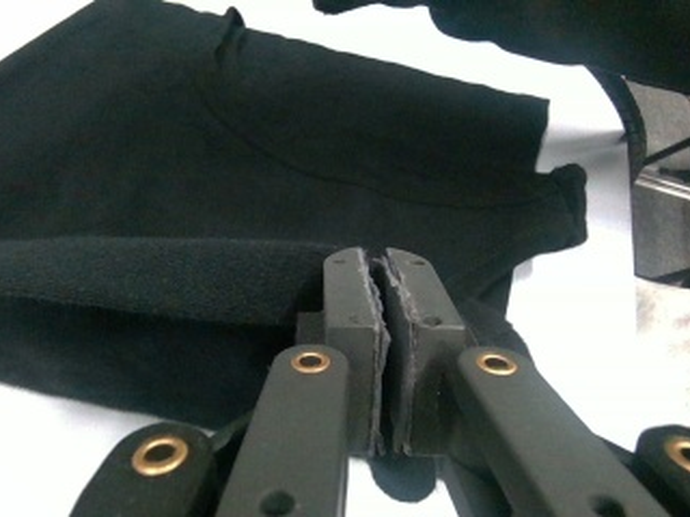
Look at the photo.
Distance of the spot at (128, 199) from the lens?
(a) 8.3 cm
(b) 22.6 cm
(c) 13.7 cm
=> b
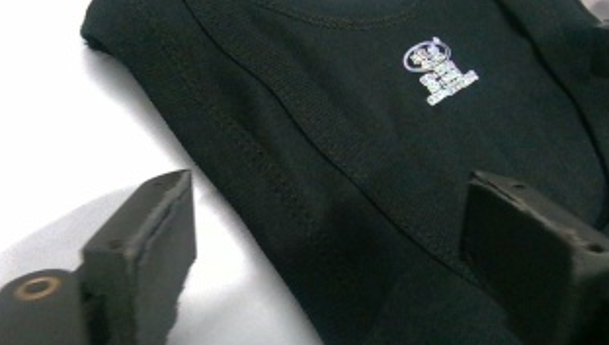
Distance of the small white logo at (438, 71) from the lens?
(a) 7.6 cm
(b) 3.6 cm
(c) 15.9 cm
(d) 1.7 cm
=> c
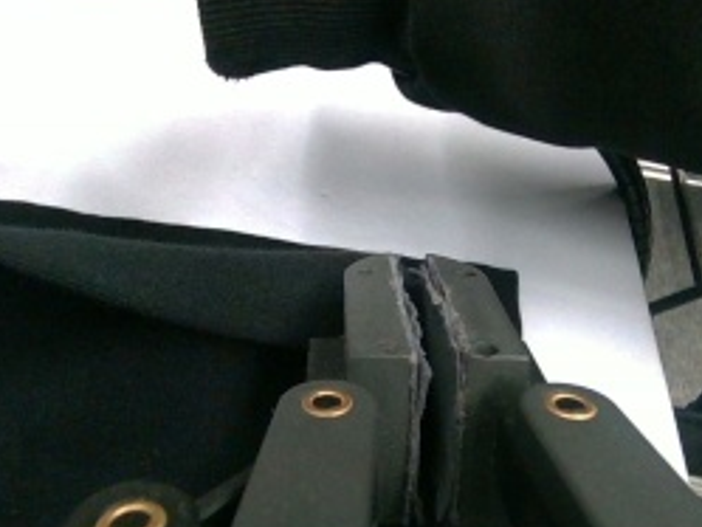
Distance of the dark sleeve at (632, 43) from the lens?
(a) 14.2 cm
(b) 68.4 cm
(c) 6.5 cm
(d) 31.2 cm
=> a
